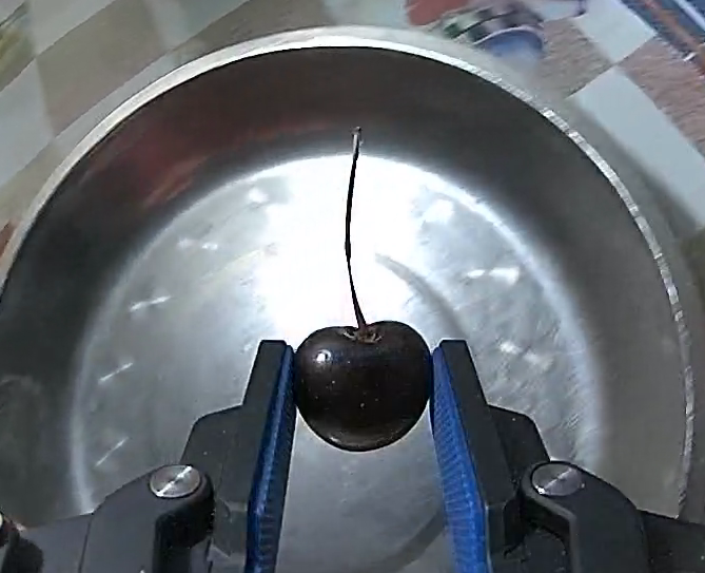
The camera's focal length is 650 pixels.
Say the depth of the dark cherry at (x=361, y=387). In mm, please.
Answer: 121 millimeters
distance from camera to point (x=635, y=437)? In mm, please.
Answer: 154 millimeters
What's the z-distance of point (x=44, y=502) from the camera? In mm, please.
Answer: 206 millimeters
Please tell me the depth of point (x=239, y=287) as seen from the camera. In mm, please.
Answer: 218 millimeters
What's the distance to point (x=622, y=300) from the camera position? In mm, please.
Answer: 161 millimeters
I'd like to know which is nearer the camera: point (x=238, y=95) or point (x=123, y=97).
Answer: point (x=238, y=95)
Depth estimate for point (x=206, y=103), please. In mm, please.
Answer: 213 millimeters
